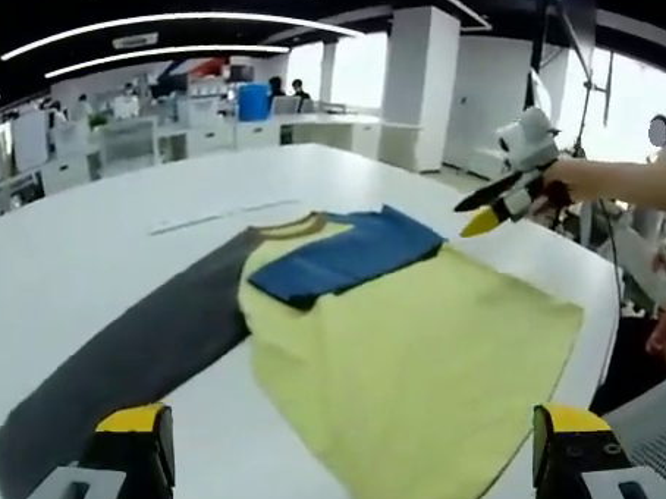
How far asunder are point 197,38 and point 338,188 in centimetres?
684.9

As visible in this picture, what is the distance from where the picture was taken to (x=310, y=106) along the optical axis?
4.16m

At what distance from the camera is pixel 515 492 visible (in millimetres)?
135

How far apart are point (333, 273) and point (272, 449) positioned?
0.22 meters

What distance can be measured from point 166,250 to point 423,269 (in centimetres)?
35.7

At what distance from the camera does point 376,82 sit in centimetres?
506.5

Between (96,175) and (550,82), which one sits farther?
(550,82)

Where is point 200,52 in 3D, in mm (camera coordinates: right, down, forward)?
(-2996, -4447, 5471)

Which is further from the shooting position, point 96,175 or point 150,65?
point 150,65

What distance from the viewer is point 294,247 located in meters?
0.42

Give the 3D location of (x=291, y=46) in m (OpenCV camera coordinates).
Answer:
(-1.043, -4.789, 6.154)

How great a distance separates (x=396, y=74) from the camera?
4.20m

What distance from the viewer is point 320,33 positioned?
5514 mm

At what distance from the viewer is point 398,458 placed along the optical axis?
16.7 cm

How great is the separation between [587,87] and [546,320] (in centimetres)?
176.0

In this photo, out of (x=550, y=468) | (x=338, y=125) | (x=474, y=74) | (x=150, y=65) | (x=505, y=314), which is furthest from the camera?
(x=150, y=65)

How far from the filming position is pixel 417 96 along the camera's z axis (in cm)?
404.2

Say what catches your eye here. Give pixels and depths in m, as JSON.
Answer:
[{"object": "white table", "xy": [90, 248], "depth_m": 0.395}, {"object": "T-shirt", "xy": [421, 351], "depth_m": 0.261}, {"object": "dark grey template", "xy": [126, 358], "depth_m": 0.223}]
